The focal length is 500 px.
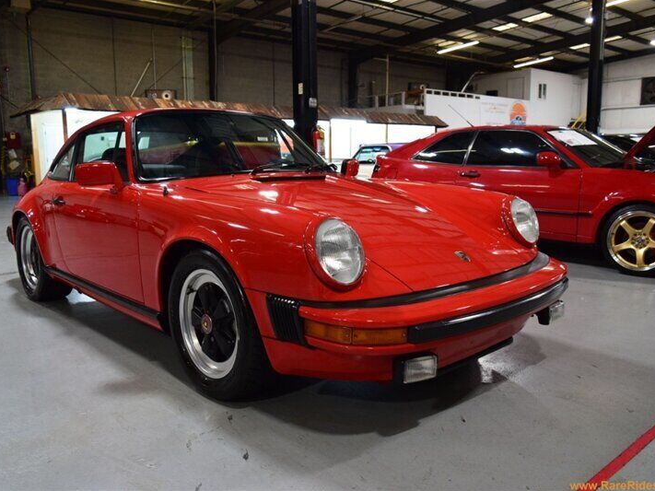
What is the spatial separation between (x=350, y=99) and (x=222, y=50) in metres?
6.07

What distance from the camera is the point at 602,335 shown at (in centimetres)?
264

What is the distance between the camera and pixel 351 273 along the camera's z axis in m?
1.57

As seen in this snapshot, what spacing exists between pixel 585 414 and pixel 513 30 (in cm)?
2079

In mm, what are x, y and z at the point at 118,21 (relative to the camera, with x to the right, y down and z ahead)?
(-6459, -6909, 15431)

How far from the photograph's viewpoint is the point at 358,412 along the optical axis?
1.84m

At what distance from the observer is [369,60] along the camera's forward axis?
21641 millimetres

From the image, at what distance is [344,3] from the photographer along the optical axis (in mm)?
15635

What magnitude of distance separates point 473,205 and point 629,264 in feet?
7.94

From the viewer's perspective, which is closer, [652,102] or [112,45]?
[112,45]

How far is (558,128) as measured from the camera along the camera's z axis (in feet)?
15.1

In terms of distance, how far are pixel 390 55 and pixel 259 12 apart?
28.7 ft

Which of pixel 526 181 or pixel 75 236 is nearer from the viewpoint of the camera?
pixel 75 236

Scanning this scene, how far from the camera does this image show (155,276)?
2.11 meters

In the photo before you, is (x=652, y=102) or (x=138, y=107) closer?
(x=138, y=107)

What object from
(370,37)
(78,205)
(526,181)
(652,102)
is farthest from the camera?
(652,102)

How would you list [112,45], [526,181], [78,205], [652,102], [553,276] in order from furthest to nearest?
1. [652,102]
2. [112,45]
3. [526,181]
4. [78,205]
5. [553,276]

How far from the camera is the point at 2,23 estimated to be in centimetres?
1338

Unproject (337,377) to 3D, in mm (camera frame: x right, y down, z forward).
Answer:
(32, 425, 1623)

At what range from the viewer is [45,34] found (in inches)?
554

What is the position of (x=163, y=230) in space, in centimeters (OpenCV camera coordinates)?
(-67, -6, 203)

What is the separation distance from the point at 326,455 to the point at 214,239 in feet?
2.69

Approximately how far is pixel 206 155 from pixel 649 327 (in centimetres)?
252
